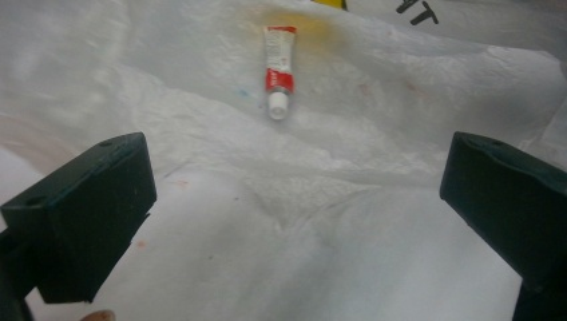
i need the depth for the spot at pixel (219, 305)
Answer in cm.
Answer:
about 14.9 centimeters
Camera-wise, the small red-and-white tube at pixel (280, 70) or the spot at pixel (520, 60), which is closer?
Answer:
the small red-and-white tube at pixel (280, 70)
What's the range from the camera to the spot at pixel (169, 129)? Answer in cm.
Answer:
about 21.2 centimeters
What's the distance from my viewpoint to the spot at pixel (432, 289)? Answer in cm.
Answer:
about 16.0 centimeters
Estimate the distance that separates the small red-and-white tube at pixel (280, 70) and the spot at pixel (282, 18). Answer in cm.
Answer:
about 10.6 centimeters
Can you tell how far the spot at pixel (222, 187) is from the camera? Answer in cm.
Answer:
about 18.9 centimeters
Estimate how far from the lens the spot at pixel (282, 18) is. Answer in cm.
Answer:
about 31.0 centimeters
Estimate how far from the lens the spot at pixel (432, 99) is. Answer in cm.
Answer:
about 25.2 centimeters
